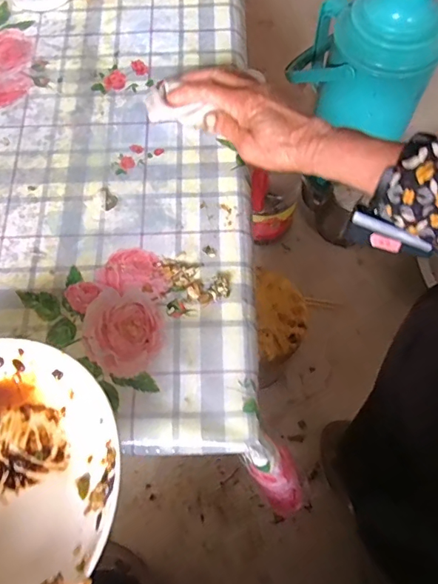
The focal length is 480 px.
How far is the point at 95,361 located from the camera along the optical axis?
35.7cm

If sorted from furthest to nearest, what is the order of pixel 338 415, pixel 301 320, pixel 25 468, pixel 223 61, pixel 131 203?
pixel 338 415 > pixel 301 320 > pixel 223 61 > pixel 131 203 > pixel 25 468

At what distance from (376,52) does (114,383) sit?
543 millimetres

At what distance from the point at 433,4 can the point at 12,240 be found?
561 mm

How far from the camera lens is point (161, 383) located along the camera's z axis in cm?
35.1

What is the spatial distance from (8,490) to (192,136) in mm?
313

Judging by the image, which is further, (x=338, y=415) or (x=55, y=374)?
(x=338, y=415)

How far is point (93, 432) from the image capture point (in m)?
0.29

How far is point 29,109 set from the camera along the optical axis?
17.40 inches

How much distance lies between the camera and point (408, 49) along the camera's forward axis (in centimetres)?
60.7

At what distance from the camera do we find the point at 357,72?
0.63 metres

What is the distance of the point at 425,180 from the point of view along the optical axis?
1.058 feet

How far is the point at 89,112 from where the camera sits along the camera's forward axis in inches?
17.37

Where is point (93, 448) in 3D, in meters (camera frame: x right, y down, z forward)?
(-0.076, 0.094, 0.291)

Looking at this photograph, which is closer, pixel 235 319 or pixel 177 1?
pixel 235 319

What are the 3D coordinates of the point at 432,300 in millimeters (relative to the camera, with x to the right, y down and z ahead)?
(207, 7, 466)

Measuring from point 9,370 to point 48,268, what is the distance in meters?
0.10

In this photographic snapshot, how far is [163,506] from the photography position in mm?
705

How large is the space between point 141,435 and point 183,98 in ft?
0.91

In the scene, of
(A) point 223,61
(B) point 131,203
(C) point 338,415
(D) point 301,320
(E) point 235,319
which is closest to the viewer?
(E) point 235,319

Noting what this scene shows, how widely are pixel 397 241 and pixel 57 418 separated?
28.6cm

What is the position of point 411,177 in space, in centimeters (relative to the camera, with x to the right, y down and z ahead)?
(13.3, -7.9, 32.6)

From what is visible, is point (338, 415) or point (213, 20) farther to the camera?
point (338, 415)
